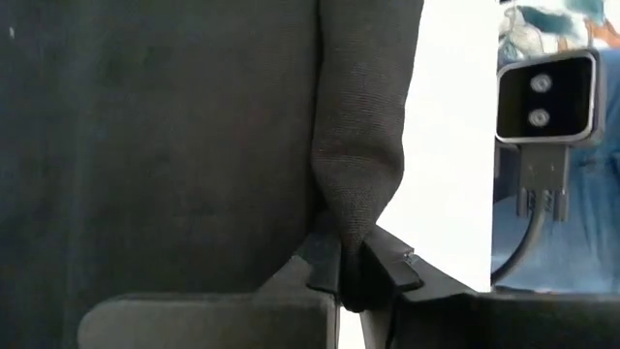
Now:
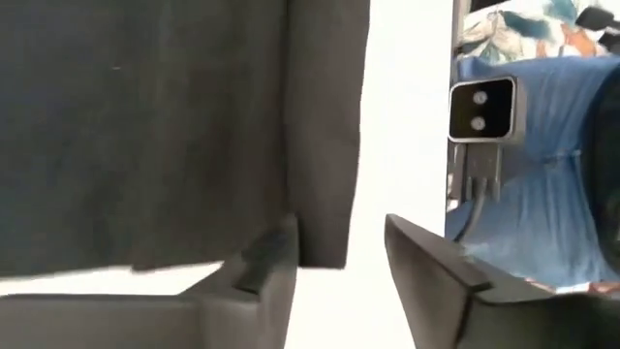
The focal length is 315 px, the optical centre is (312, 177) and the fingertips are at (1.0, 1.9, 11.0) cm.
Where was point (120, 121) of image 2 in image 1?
out of view
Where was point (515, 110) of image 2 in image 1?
[596, 98]
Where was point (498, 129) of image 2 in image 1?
[567, 126]
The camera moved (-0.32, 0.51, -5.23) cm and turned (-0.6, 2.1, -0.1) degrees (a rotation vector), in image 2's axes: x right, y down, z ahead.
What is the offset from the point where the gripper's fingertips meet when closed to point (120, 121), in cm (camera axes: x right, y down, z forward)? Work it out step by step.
Match in image 1: out of view, so can't triangulate
Depth by eye: about 11.0 cm
Right of the camera = (x - centre x) * depth / focal length = (120 - 312) * 11.0 / 315 = -6.7 cm
Down from the camera = (y - centre y) * depth / focal length = (121 - 177) * 11.0 / 315 = -2.0 cm
Offset = (right, down, depth) - fingertips = (-6.7, -2.0, 11.0) - (1.0, 1.9, 11.0) = (-7.7, -3.9, 0.0) cm
Is that point where the fingertips would close? no
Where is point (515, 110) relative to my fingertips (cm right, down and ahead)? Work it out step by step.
Match in image 1: (596, 98)
Lens distortion: small
Corrected for the turn = (596, 98) rotated by (0.6, -2.1, 0.1) degrees = (577, 97)
Disparity in x = 577 - 515 = 62 px
Pixels from centre = 577 - 312 = 265 px
Depth = (focal length * move right - pixels from centre * move ahead) / disparity = (315 * (-0.32) - 265 * (-5.23)) / 62 = (-100.8 - (-1385.95)) / 62 = 1285.15 / 62 = 20.7 cm
Right of the camera: about 13.5 cm
Down from the camera: about -4.5 cm
Offset = (right, down, depth) - fingertips = (13.5, -4.5, 20.7) - (1.0, 1.9, 11.0) = (12.5, -6.4, 9.7) cm
Is that point where the fingertips would close? no
